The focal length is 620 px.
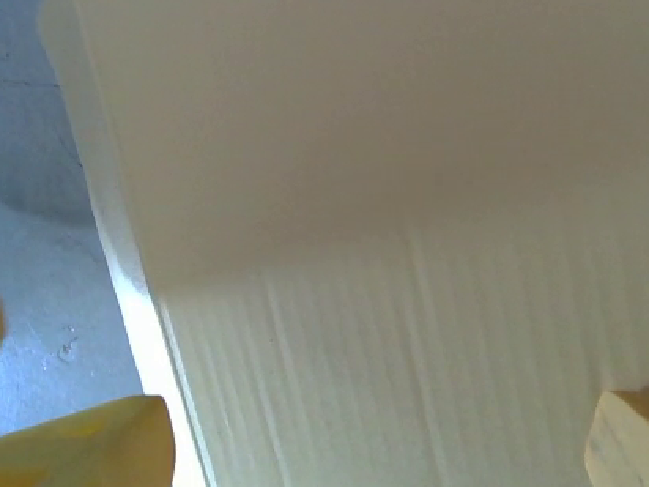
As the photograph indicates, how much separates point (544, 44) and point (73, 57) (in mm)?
131

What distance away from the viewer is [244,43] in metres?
0.103

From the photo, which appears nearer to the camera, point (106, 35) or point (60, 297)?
point (106, 35)

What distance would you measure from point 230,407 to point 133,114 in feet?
0.192

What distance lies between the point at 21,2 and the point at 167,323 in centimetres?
10.9

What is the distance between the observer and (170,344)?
0.127 m

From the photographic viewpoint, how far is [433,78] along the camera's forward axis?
90 mm

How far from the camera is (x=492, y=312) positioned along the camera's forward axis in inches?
3.73

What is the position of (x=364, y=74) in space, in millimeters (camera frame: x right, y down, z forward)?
(6, -26, 95)

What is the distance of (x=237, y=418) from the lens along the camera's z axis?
0.123 metres

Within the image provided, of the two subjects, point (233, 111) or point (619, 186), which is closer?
point (619, 186)

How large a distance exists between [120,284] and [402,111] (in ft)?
0.380

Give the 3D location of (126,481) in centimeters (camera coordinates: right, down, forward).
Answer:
(-2.5, 3.0, 8.3)

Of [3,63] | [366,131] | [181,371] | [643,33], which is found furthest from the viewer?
[3,63]

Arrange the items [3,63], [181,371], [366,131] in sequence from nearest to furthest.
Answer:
[366,131] < [181,371] < [3,63]

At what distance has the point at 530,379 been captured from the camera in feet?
0.310

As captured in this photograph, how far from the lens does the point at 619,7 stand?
3.04 inches

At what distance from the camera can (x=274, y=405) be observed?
11.8cm

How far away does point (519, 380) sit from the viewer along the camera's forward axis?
95mm

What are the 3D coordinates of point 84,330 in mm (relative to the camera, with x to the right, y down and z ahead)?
(-73, 26, 197)

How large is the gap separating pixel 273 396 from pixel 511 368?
4.5 cm

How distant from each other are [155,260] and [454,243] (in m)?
0.060

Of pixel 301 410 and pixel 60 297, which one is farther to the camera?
pixel 60 297
